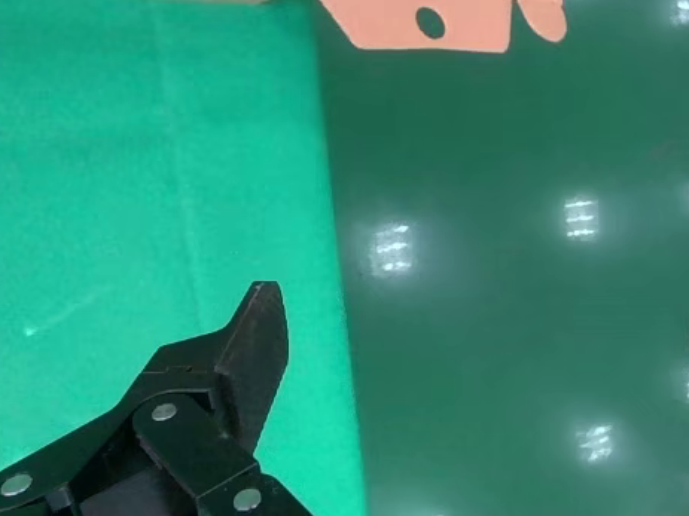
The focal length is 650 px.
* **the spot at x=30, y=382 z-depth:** 0.37 m
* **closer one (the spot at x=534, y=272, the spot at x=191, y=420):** The spot at x=191, y=420
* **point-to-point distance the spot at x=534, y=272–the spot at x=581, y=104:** 0.18 m
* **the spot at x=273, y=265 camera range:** 0.44 m
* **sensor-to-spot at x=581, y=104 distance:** 0.61 m
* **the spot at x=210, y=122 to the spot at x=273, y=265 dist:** 0.10 m
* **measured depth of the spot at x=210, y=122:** 0.42 m
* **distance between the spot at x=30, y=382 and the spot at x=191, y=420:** 0.30 m
